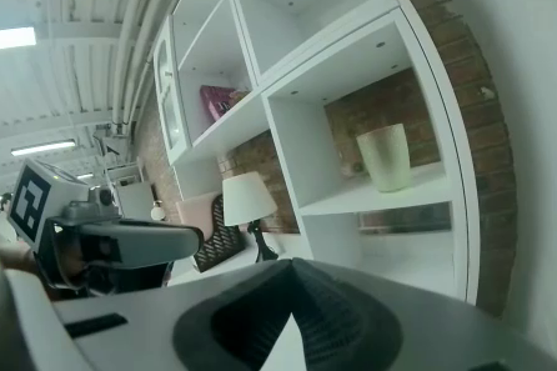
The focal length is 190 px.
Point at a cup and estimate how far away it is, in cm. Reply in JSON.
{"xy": [385, 159], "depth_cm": 26.4}
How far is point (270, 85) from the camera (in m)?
0.348
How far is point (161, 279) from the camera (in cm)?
16.9
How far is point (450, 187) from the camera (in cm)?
19.8
